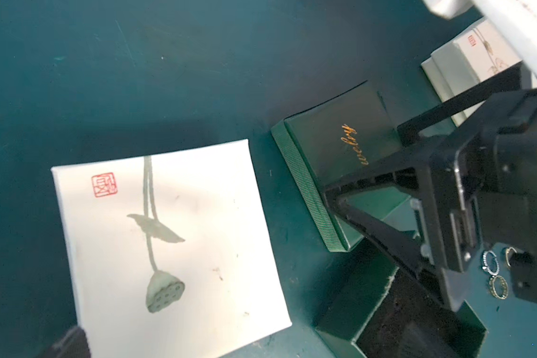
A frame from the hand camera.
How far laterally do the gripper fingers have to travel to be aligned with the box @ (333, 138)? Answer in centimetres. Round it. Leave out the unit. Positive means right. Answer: 5
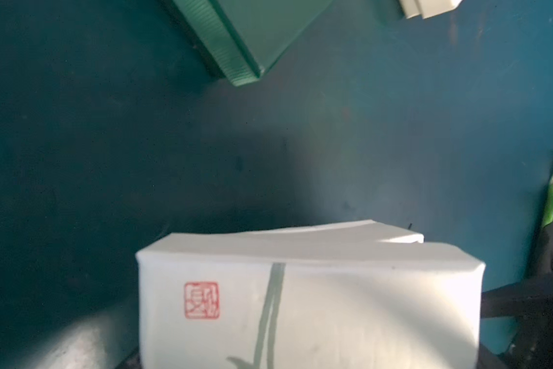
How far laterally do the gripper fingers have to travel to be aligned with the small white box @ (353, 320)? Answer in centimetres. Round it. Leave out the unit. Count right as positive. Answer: 1
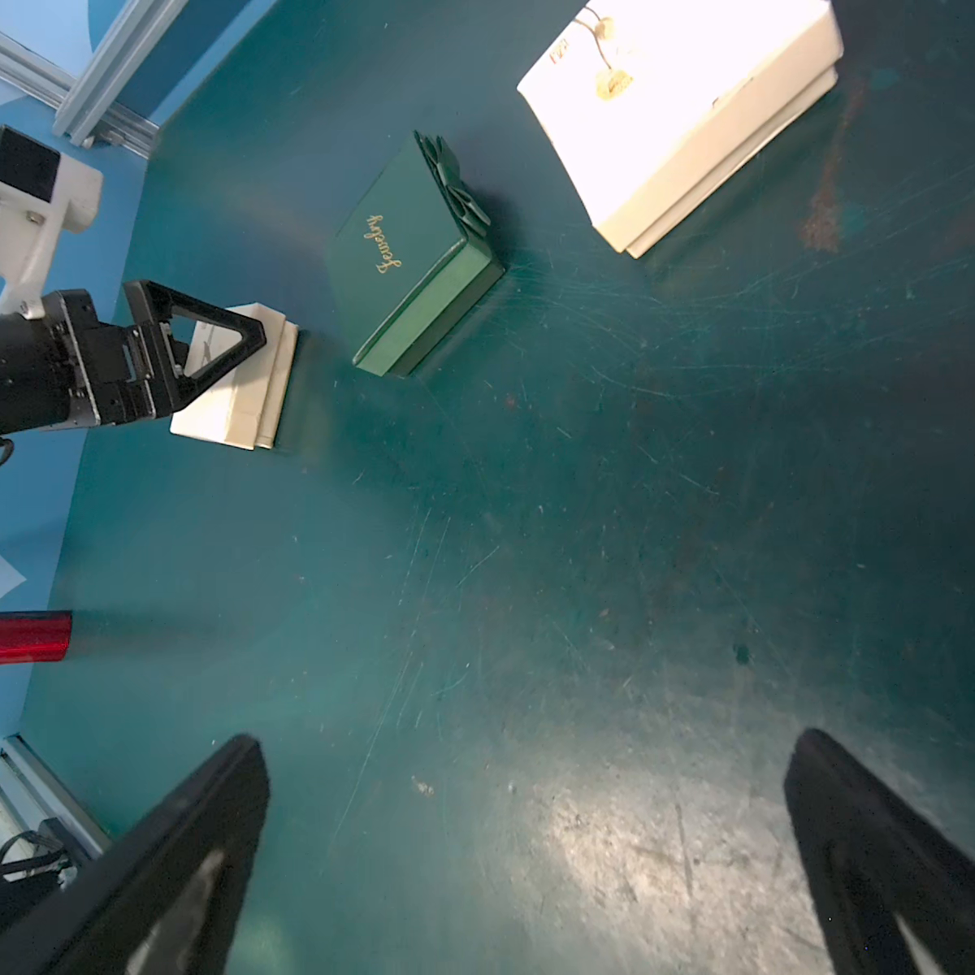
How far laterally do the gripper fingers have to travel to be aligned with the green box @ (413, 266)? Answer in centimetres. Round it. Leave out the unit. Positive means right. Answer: -5
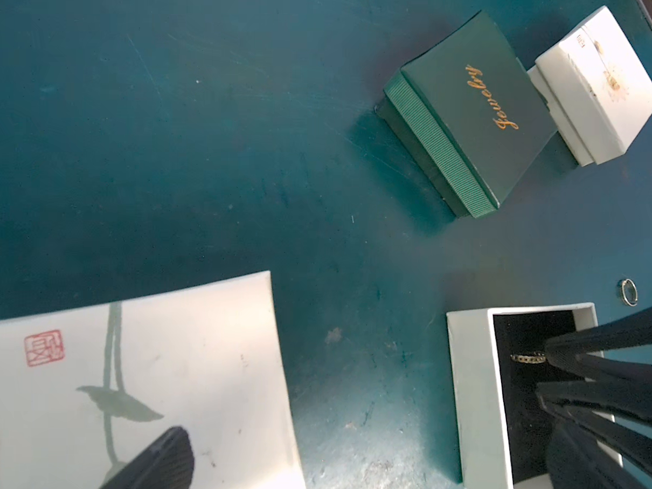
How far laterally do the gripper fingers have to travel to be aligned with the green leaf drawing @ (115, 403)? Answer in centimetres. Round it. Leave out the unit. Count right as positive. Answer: -8
